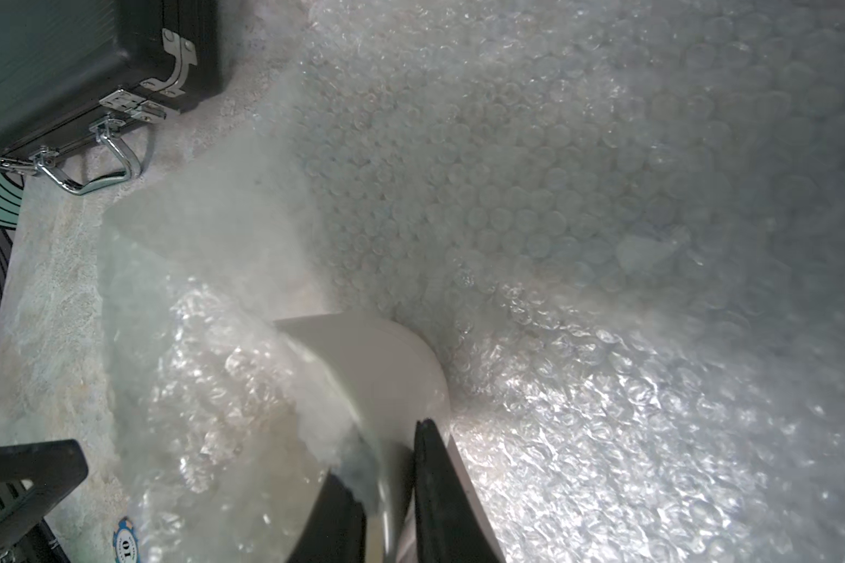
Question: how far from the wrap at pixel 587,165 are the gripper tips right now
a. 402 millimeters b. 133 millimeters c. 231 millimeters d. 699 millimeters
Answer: b

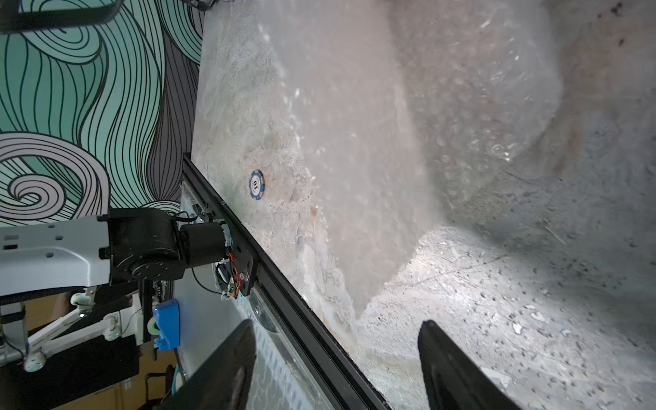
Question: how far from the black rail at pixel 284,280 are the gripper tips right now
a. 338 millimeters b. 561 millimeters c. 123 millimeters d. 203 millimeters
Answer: d

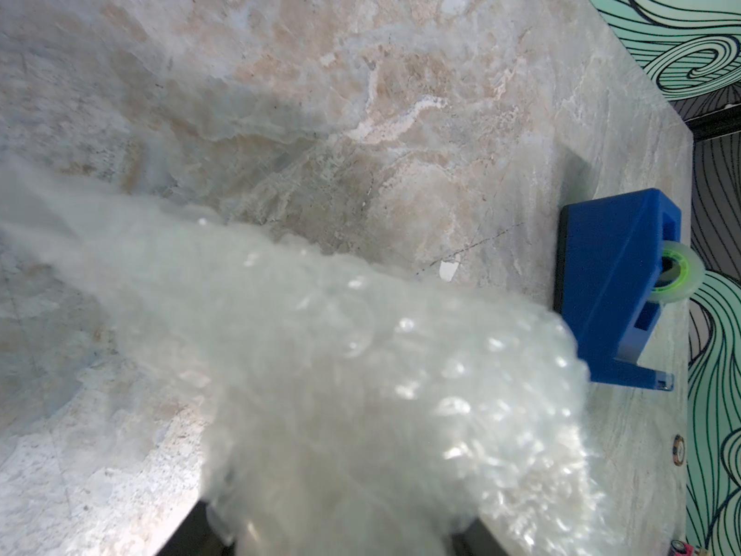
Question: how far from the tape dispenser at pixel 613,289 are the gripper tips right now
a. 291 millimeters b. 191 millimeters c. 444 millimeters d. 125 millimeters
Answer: a

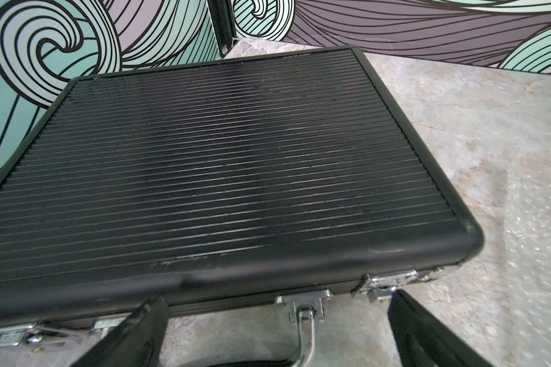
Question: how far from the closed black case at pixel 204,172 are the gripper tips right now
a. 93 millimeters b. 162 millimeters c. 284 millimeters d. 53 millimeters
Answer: a

